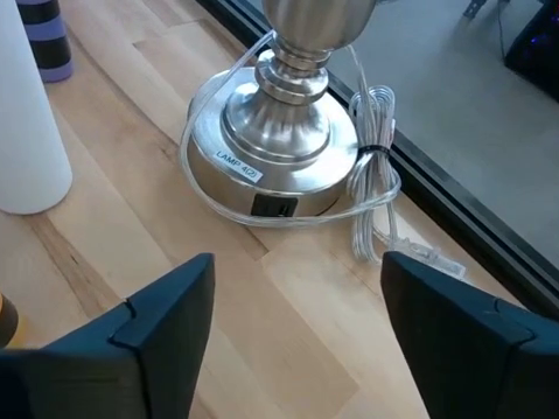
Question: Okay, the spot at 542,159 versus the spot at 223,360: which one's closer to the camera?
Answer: spot at 223,360

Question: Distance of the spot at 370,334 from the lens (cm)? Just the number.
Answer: 24

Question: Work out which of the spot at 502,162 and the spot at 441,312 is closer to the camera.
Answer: spot at 441,312

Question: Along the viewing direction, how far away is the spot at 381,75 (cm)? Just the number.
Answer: 192

